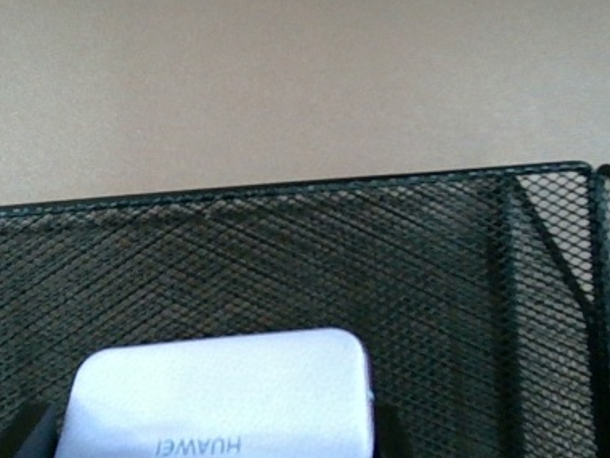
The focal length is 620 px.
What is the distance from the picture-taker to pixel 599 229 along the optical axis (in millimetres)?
194

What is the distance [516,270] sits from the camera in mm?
264

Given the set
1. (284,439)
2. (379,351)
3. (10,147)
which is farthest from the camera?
(379,351)

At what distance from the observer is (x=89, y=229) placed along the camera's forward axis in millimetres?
235

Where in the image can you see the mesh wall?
(220, 249)

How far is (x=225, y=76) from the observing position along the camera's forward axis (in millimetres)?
244

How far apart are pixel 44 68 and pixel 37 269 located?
0.08 metres

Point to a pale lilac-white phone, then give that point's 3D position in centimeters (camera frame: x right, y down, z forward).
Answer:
(220,408), at (-1.8, 3.9, 13.5)

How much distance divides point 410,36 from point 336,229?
0.278 ft

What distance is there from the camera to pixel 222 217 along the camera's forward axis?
0.24 meters

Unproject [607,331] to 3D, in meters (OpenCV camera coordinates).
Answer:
(0.091, 0.031, 0.197)

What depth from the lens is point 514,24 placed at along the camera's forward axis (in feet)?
0.86

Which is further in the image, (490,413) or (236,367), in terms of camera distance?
(490,413)

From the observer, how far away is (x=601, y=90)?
269mm

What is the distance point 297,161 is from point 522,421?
5.58 inches

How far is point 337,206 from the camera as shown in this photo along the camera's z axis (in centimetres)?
25.1

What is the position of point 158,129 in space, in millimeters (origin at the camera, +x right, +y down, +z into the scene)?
(-58, -39, 240)

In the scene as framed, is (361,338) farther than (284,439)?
Yes
